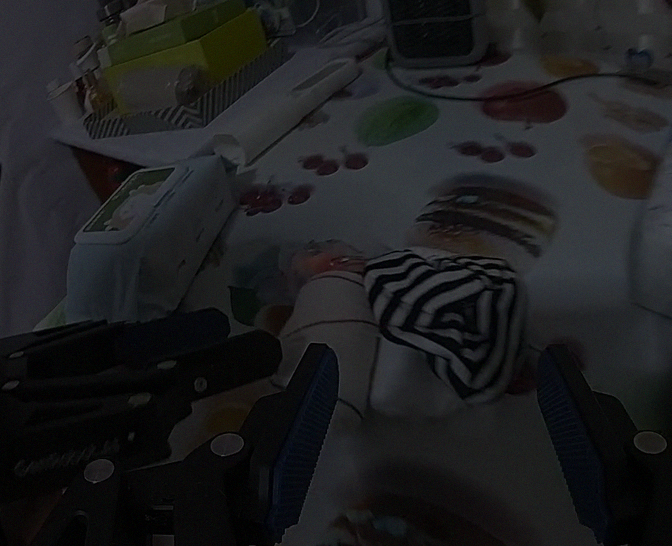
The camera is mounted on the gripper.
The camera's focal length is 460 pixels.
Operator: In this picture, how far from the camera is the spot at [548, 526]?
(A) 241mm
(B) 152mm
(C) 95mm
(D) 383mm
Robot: B
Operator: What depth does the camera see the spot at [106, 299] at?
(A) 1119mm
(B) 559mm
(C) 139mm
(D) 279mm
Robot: D
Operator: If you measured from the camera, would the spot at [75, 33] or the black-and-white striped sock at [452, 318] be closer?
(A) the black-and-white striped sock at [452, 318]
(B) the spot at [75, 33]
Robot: A
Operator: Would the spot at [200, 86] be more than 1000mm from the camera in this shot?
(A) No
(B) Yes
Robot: A
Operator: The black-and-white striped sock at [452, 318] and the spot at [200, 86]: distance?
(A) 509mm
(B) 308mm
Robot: A
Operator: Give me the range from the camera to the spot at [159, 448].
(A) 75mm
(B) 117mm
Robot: B
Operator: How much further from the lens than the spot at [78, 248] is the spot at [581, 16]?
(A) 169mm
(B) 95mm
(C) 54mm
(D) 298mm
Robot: A
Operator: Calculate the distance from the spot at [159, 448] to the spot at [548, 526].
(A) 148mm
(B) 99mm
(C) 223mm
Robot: A
